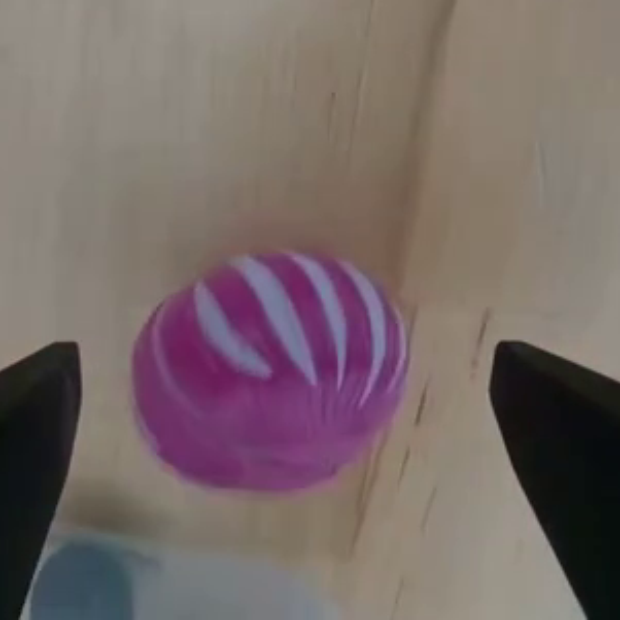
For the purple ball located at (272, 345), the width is 50 millimetres.
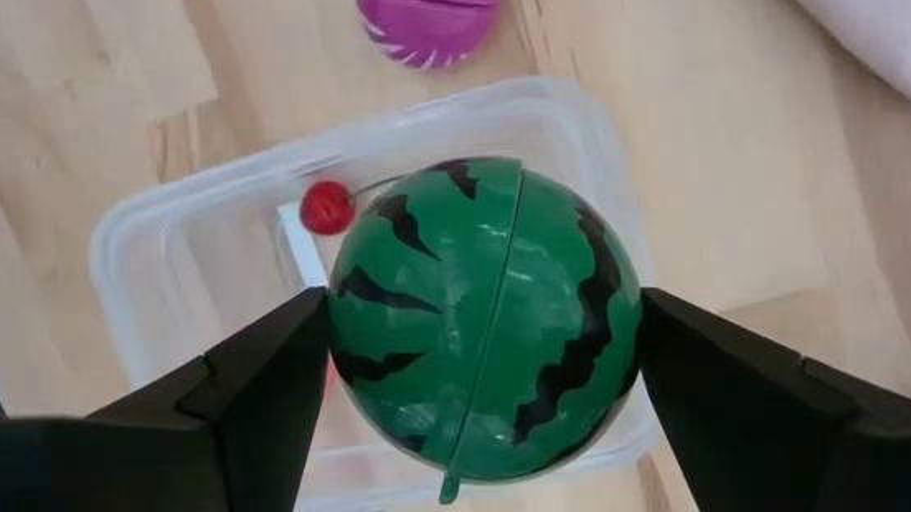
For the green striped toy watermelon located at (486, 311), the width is 54 millimetres.
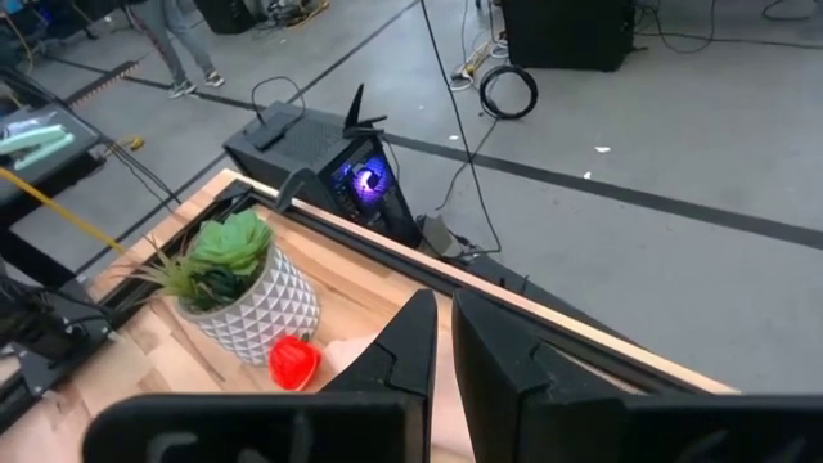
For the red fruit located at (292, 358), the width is 55 millimetres.
